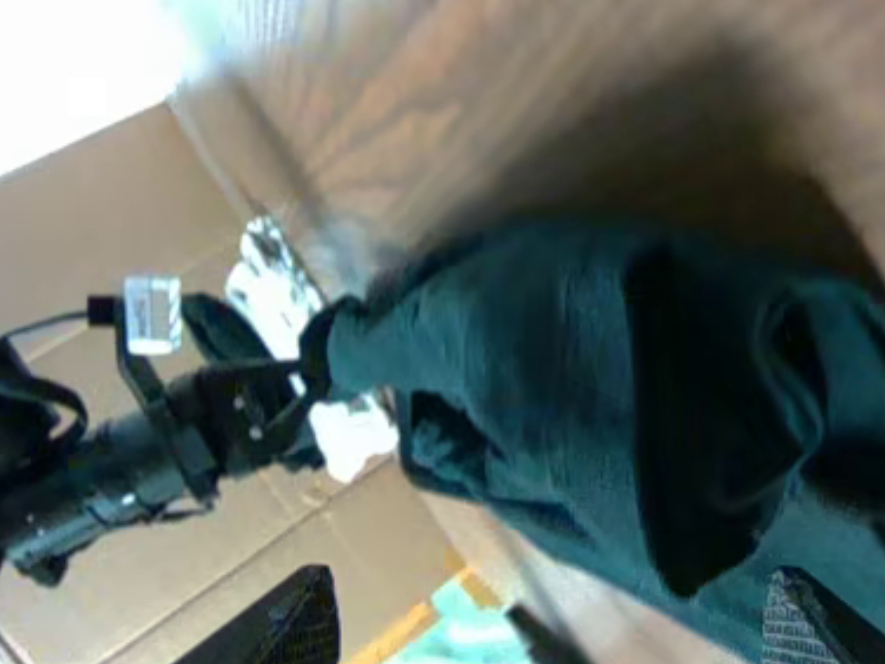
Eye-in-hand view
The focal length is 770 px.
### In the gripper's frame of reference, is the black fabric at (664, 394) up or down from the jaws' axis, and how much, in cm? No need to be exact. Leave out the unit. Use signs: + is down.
-2

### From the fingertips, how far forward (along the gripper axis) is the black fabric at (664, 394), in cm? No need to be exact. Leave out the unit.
2

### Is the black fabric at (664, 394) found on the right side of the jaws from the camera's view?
yes

